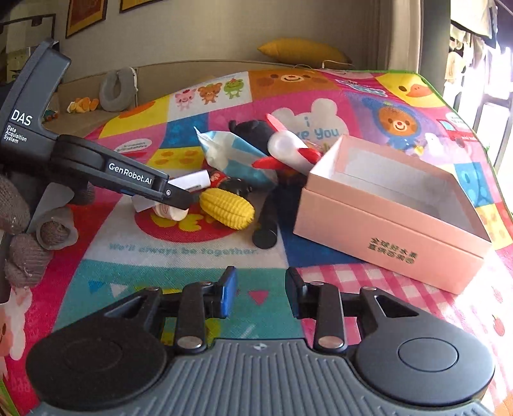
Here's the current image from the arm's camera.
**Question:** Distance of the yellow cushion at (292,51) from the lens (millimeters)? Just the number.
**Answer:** 875

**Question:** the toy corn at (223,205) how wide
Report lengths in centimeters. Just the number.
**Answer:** 3.0

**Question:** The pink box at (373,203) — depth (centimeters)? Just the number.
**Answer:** 18.5

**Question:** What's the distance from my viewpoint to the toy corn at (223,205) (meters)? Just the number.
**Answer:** 0.230

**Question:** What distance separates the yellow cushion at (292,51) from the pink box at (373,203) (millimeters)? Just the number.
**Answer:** 1000

